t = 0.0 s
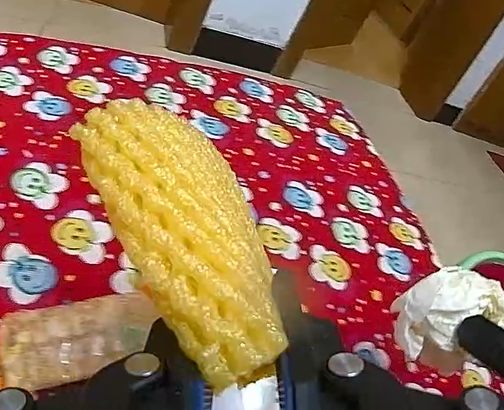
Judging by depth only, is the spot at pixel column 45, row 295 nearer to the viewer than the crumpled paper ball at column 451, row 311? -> Nope
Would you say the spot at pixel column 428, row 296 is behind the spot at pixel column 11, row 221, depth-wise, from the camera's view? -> Nope
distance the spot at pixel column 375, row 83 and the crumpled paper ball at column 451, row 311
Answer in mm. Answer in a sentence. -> Between the spot at pixel column 375, row 83 and the crumpled paper ball at column 451, row 311, the distance is 2219 millimeters.
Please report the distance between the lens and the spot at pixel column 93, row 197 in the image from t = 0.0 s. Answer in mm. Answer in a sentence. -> From the lens, the spot at pixel column 93, row 197 in the image from t = 0.0 s is about 289 millimeters away.
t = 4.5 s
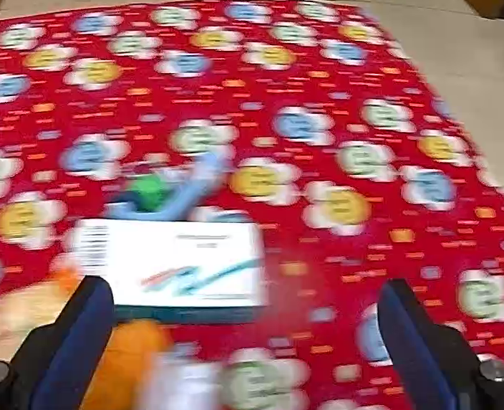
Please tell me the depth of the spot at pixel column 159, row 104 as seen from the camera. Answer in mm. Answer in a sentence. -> As far as I can tell, the spot at pixel column 159, row 104 is 300 millimeters from the camera.
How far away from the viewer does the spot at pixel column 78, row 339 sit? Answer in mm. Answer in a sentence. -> From where the picture was taken, the spot at pixel column 78, row 339 is about 92 millimeters away.
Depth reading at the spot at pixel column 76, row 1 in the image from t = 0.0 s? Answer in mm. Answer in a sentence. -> The spot at pixel column 76, row 1 in the image from t = 0.0 s has a depth from the camera of 1560 millimeters.
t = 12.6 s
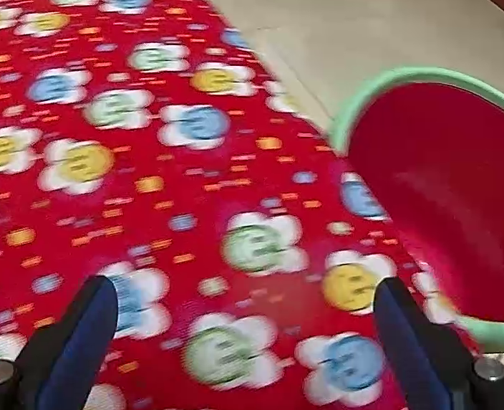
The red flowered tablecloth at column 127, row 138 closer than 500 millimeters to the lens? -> Yep
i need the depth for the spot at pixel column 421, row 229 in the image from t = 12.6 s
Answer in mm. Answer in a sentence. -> The spot at pixel column 421, row 229 in the image from t = 12.6 s sits 506 millimeters from the camera.
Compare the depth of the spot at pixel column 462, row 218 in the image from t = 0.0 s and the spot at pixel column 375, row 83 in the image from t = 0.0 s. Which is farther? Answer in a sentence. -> Between the spot at pixel column 462, row 218 in the image from t = 0.0 s and the spot at pixel column 375, row 83 in the image from t = 0.0 s, the object deeper in the scene is the spot at pixel column 375, row 83 in the image from t = 0.0 s.
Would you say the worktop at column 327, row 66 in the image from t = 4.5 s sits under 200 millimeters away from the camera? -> Nope
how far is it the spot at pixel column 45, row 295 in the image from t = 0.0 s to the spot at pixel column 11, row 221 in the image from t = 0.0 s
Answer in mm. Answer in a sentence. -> The straight-line distance between the spot at pixel column 45, row 295 in the image from t = 0.0 s and the spot at pixel column 11, row 221 in the image from t = 0.0 s is 56 millimeters.
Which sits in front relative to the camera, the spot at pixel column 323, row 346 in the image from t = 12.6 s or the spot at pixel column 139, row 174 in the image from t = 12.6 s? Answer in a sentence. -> The nearer to the camera, of the spot at pixel column 323, row 346 in the image from t = 12.6 s and the spot at pixel column 139, row 174 in the image from t = 12.6 s, is the spot at pixel column 323, row 346 in the image from t = 12.6 s.
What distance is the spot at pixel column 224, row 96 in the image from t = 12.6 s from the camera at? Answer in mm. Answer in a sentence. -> The camera's distance to the spot at pixel column 224, row 96 in the image from t = 12.6 s comes out to 276 millimeters.
